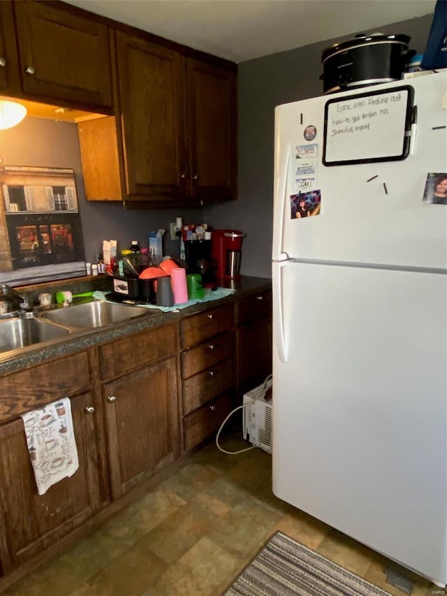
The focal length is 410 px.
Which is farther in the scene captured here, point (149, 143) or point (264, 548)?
point (149, 143)

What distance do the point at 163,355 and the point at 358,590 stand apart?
1.20 metres

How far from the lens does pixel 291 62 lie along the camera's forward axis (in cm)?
238

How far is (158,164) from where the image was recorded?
2.21 meters

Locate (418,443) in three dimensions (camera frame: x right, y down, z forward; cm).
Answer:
(66, 49, 141)

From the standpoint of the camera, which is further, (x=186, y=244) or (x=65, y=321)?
(x=186, y=244)

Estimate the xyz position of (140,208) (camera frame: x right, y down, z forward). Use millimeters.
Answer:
(-514, -551, 2553)

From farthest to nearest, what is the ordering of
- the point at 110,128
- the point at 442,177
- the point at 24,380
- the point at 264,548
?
the point at 110,128, the point at 264,548, the point at 24,380, the point at 442,177

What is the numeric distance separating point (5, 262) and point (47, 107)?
758 millimetres

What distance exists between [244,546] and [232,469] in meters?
0.49

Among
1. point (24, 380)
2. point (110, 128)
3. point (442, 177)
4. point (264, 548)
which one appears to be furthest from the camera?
point (110, 128)

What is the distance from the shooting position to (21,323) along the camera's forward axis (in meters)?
1.84

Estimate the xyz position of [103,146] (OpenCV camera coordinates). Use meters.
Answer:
(-0.61, -0.77, 2.10)

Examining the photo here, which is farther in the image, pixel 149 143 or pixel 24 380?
pixel 149 143

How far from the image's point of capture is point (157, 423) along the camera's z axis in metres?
2.00

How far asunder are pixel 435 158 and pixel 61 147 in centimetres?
179

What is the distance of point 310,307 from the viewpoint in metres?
1.59

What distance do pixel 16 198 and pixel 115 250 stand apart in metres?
0.59

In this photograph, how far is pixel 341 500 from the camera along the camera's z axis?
5.41ft

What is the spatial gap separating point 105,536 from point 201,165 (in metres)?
1.99

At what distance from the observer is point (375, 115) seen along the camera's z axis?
4.33 ft

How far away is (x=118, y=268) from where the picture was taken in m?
2.30

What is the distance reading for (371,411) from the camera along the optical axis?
4.91 feet
